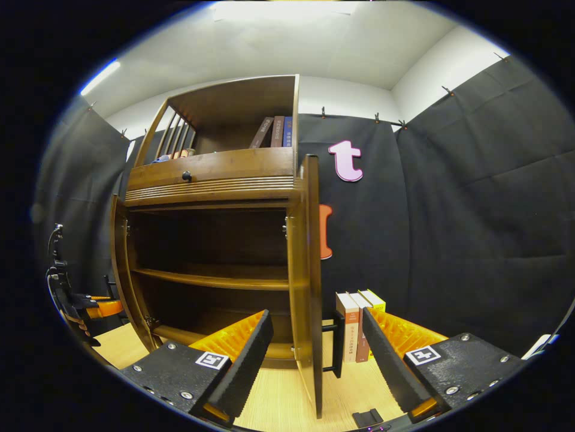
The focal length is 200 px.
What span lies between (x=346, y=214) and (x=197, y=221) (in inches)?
30.60

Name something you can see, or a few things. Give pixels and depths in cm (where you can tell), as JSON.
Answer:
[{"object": "light wooden tabletop", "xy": [282, 396]}, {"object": "drawer knob", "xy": [187, 176], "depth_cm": 46.2}, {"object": "wooden shoe cabinet", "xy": [210, 180], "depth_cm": 47.2}]

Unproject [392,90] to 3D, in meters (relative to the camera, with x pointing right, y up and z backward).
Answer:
(1.318, 1.963, -1.771)

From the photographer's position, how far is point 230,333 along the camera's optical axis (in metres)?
0.10

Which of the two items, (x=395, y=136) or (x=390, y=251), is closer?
(x=390, y=251)

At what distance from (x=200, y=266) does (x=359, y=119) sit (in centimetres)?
140.5

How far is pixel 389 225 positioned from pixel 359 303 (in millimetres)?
642

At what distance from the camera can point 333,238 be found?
3.261ft

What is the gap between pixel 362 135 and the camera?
1.11 m

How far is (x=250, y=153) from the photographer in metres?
0.48

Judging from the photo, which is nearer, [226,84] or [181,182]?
[181,182]

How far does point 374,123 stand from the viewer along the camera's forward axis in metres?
1.14

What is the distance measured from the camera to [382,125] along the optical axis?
1131 mm

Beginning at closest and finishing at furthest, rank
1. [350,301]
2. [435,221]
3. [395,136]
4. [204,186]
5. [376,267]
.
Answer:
[204,186] → [350,301] → [435,221] → [376,267] → [395,136]

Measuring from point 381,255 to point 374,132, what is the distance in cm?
93.6

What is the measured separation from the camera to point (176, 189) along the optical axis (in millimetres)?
471

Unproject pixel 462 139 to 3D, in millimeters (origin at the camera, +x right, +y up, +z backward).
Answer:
(856, 457, -583)

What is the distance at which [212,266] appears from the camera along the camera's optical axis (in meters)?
0.72
